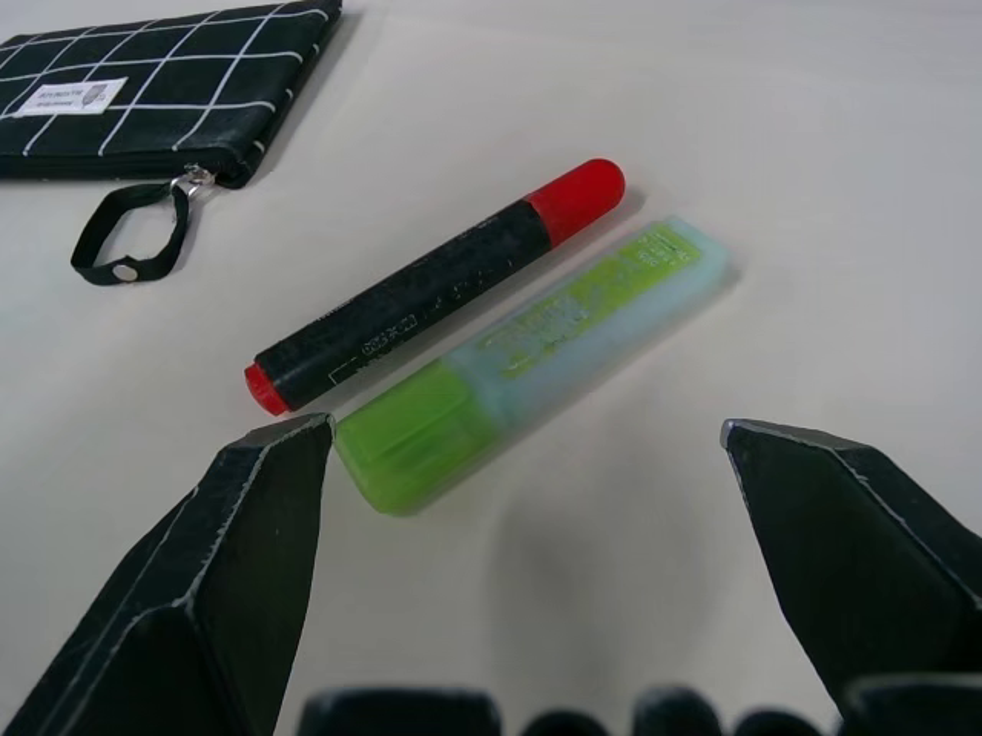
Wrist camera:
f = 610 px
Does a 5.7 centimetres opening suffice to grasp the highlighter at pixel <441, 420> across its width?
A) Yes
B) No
A
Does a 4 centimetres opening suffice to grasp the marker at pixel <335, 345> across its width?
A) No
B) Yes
B
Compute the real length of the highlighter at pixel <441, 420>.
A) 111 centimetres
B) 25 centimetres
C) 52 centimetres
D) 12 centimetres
D
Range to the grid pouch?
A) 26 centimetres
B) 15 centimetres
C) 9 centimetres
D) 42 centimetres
A
